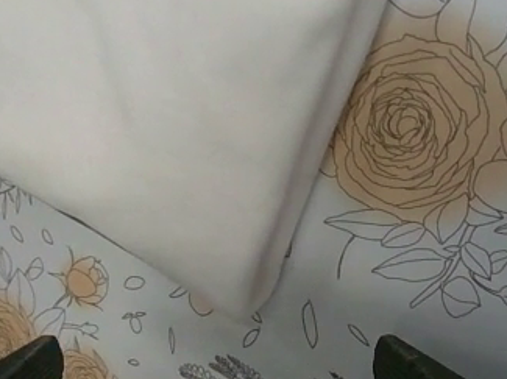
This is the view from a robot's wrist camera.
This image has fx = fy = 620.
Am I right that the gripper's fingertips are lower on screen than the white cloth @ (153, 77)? Yes
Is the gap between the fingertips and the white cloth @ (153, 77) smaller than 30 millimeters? No
